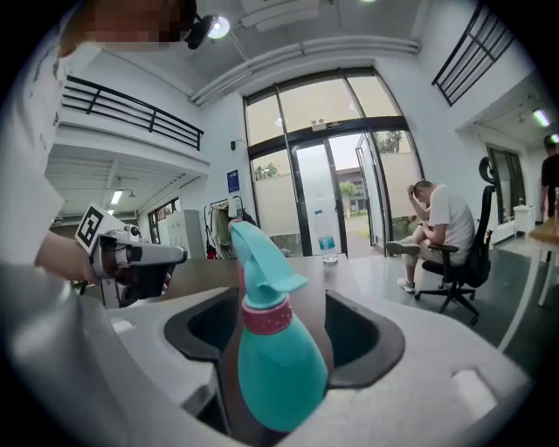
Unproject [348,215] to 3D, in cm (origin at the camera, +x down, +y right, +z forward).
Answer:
(-16.5, 138.5, 249.9)

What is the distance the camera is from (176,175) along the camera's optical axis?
2883 mm

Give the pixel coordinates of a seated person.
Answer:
(440, 228)

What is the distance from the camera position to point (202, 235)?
3.040 meters

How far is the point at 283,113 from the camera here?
247.0 centimetres

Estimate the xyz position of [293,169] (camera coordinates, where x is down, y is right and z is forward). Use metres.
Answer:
(-1.056, 0.247, 2.490)

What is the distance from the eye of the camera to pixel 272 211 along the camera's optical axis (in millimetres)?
2769

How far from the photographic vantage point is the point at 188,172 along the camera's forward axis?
97.02 inches

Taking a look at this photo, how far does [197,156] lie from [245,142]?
1.122 meters

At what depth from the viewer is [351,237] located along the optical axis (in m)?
2.576

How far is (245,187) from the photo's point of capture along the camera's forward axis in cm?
259.0

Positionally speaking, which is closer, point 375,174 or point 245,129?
point 375,174

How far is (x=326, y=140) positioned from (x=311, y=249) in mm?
2172

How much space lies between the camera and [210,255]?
8.306 ft

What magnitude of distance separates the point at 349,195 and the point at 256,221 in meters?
2.047

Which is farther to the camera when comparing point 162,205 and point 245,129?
point 162,205

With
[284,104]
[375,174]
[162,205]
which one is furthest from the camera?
[162,205]

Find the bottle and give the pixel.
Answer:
(280, 358)

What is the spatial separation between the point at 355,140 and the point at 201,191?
3751mm
